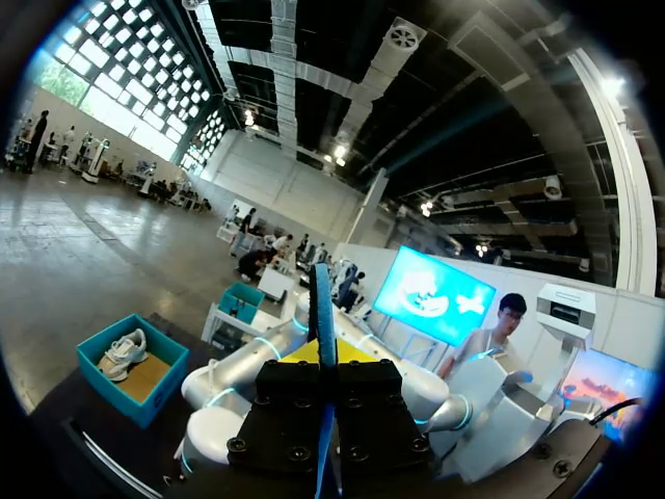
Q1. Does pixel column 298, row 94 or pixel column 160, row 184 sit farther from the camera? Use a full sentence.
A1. Checking pixel column 298, row 94 against pixel column 160, row 184, the farther from the camera turns out to be pixel column 160, row 184.

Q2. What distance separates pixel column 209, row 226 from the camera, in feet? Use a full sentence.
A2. Measured from the camera, pixel column 209, row 226 is 23.0 ft away.

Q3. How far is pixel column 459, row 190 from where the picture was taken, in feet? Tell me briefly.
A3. Pixel column 459, row 190 sits 16.2 ft from the camera.

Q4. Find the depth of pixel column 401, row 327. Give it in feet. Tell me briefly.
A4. The camera depth at pixel column 401, row 327 is 11.2 ft.

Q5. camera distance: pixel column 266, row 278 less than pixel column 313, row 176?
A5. yep

